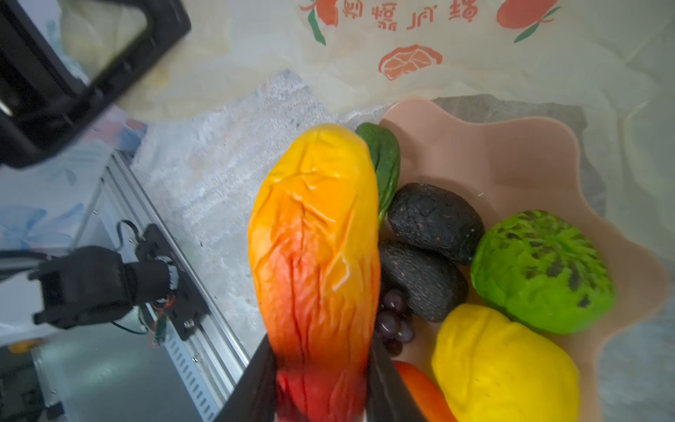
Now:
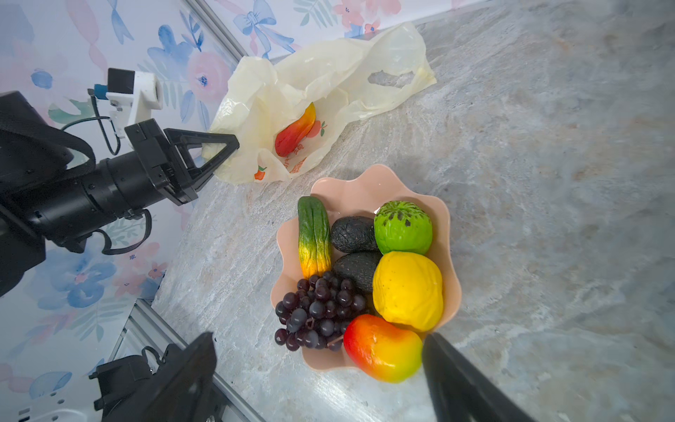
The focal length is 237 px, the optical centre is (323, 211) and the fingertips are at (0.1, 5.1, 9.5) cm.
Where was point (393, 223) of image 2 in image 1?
[553, 286]
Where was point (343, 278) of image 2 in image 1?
[391, 285]
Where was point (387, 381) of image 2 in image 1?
out of view
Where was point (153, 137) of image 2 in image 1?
out of view
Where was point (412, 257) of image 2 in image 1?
[556, 363]
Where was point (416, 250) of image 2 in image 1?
[561, 339]
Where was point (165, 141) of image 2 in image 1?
out of view
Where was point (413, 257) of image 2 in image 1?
[558, 363]
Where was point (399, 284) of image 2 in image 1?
[513, 401]
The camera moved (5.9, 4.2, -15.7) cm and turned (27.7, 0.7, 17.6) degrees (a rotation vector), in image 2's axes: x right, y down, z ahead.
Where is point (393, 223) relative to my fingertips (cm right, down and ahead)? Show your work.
Same point in image 1: (553, 286)
Lens distortion: small
Corrected for the turn = (553, 286) rotated by (-27.7, -0.7, -17.6) degrees = (634, 339)
Shift in x = 634 − 393 = 241 px
Pixels from centre = 634 − 323 = 311 px
Depth = (focal length × move right − pixels from centre × move ahead) ÷ shift = (237 × 5.9 − 311 × (-15.7)) ÷ 241 = (1398.3 − (-4882.7)) ÷ 241 = 6281 ÷ 241 = 26.1 cm
Right of the camera ≈ 7.8 cm
Down from the camera ≈ 1.2 cm
Offset = (right, down, depth) − fingertips = (7.8, 1.2, 26.1) − (0.1, 5.1, 9.5) = (7.7, -3.9, 16.6) cm
Would closing now pinch that exact spot? no
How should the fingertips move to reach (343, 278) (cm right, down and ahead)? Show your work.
Same point in image 1: (391, 285)
Lens distortion: small
Corrected for the turn = (391, 285) rotated by (-27.7, -0.7, -17.6) degrees = (454, 408)
Shift in y = 408 − 278 = 130 px
Pixels from centre = 408 − 211 = 197 px
Depth = (focal length × move down − pixels from centre × move ahead) ÷ shift = (237 × 4.2 − 197 × (-15.7)) ÷ 130 = (995.4 − (-3092.9)) ÷ 130 = 4088.3 ÷ 130 = 31.4 cm
Right of the camera ≈ 2.7 cm
Down from the camera ≈ 8.4 cm
Offset = (right, down, depth) − fingertips = (2.7, 8.4, 31.4) − (0.1, 5.1, 9.5) = (2.6, 3.3, 21.9) cm
Would closing now pinch that exact spot? no
